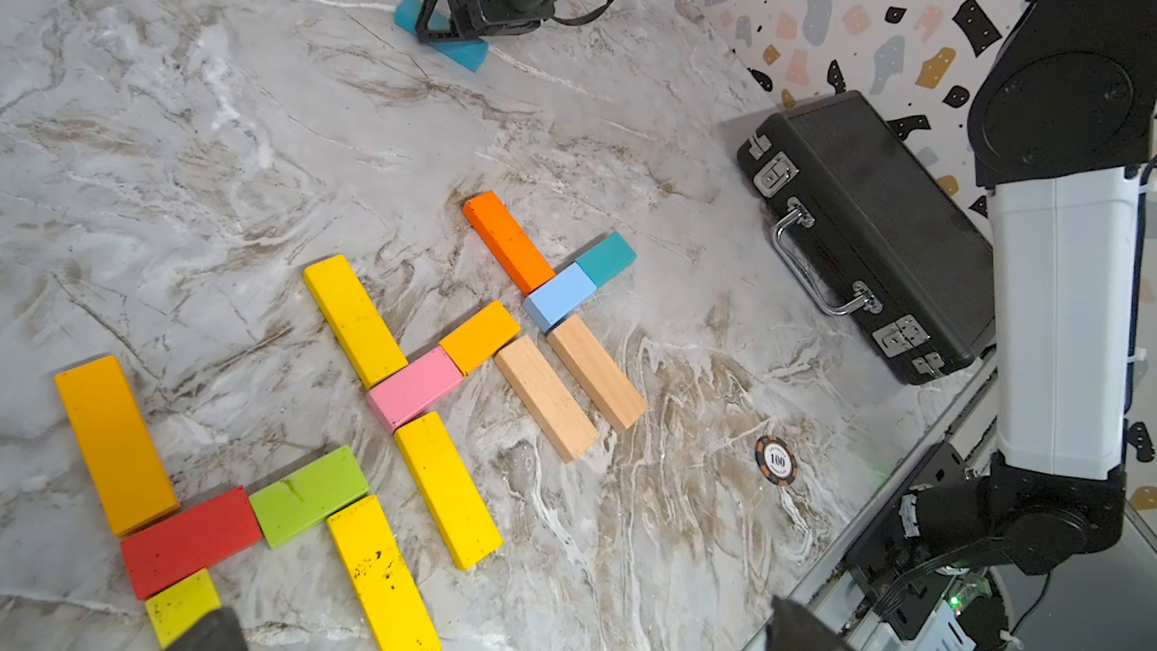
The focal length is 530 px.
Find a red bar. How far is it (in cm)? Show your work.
Position in the image: (213, 530)
Edge pixels: (176, 516), (203, 568)
Size in pixels = √((203 - 176)² + (568 - 516)²) = 59 px
Physical size ≈ 2.9 cm
Distance from the camera = focal length · physical size / size in pixels = 530 · 2.9 / 59 = 26.1 cm
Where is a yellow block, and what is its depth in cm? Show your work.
Position in the image: (385, 585)
Edge pixels: (359, 598), (411, 576)
Size in pixels = √((411 - 359)² + (598 - 576)²) = 56 px
Physical size ≈ 3.0 cm
Distance from the camera = focal length · physical size / size in pixels = 530 · 3.0 / 56 = 28.4 cm
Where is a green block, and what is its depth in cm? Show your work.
Position in the image: (322, 487)
Edge pixels: (295, 470), (323, 520)
Size in pixels = √((323 - 295)² + (520 - 470)²) = 57 px
Physical size ≈ 3.1 cm
Distance from the camera = focal length · physical size / size in pixels = 530 · 3.1 / 57 = 28.8 cm
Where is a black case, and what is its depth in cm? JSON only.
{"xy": [822, 159], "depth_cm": 54.2}
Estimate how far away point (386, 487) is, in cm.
33.0
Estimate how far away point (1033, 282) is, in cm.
30.9
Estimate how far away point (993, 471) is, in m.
0.381
